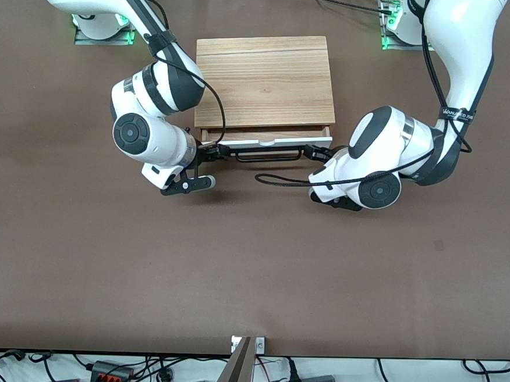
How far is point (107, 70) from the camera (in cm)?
123.6
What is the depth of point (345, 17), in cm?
130.0
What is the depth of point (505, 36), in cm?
127.5
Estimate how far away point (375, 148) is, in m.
0.635
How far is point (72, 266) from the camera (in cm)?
103.4
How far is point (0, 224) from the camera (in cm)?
107.2
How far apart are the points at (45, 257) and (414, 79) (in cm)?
122.2
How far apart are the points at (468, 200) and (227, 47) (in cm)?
80.7
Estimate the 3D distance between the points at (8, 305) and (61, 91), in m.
0.647
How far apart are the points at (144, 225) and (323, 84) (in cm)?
62.2
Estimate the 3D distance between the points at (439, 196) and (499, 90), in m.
0.427
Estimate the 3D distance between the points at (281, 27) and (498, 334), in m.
1.096
